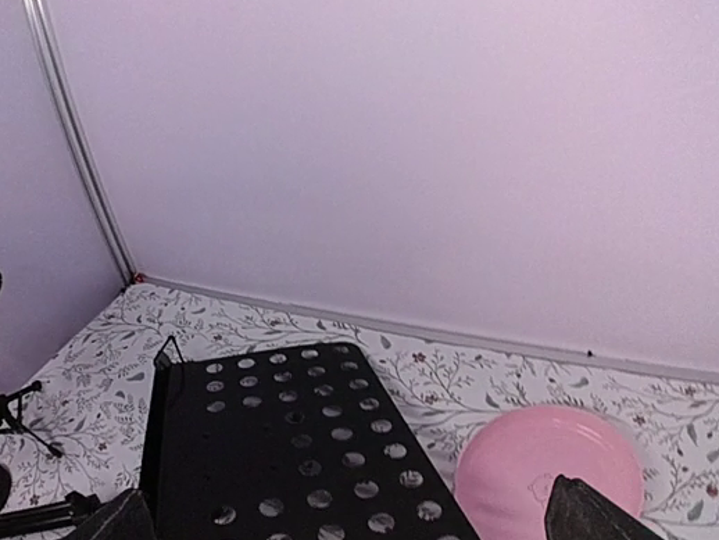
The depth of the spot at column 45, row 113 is 70.5 cm.
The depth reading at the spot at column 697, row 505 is 36.3 cm.
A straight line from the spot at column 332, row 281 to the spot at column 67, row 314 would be 55.2 cm long.
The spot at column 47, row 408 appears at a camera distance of 61.0 cm.
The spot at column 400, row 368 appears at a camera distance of 61.0 cm.
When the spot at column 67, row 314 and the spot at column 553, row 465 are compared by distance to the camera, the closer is the spot at column 553, row 465.
